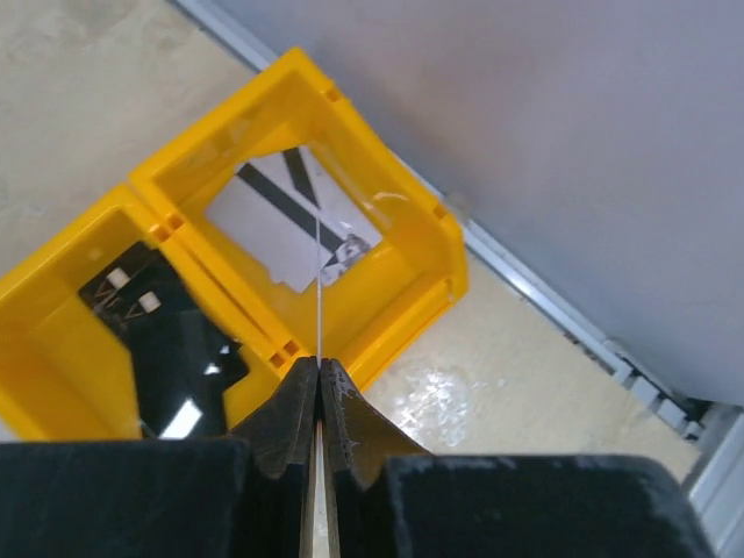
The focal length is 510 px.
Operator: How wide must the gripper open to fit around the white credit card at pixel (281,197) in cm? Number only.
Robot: 10.2
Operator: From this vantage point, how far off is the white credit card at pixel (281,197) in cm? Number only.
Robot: 35.2
